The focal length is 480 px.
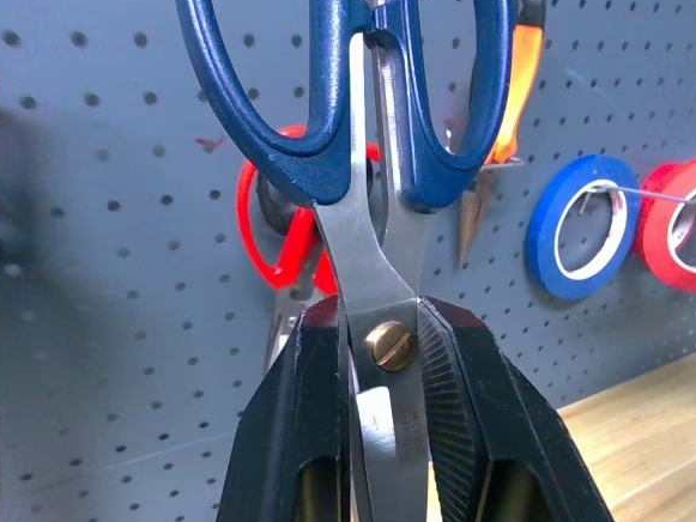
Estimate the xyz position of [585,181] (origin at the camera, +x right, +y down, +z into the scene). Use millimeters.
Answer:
(167, -56, 338)

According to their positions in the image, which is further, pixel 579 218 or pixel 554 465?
pixel 579 218

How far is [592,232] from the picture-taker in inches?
14.74

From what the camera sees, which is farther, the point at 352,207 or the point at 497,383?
the point at 352,207

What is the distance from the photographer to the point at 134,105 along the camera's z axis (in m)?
0.211

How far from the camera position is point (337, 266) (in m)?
0.092

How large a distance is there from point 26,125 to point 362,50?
0.169m

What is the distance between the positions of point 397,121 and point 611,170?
1.018ft

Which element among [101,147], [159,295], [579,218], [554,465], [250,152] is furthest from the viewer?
[579,218]

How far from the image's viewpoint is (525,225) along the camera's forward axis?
0.343 meters

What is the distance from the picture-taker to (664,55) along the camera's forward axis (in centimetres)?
34.6

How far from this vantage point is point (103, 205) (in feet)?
0.720

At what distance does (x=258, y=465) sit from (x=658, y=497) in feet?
1.411

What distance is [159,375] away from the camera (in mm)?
265

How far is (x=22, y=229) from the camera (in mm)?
207

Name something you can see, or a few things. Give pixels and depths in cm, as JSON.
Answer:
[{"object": "brass screw", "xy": [391, 346], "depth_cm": 9.7}]

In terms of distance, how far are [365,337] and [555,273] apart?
0.303 meters

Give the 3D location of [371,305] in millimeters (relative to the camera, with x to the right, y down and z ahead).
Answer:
(5, 9, 96)
